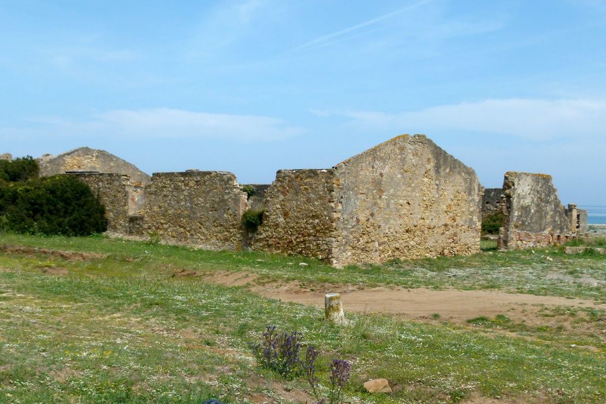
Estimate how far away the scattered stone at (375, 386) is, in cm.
815.6
